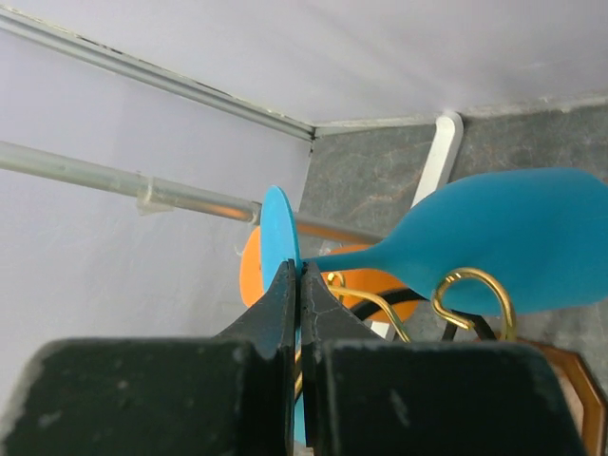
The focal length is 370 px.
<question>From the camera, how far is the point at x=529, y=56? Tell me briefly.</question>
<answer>The point at x=529, y=56 appears at a camera distance of 31.3 cm.</answer>
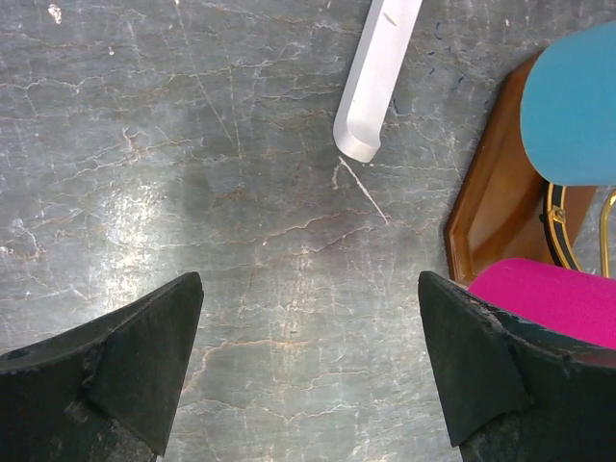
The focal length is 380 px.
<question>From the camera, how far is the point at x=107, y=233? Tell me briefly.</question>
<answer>The point at x=107, y=233 appears at a camera distance of 24.9 cm.</answer>
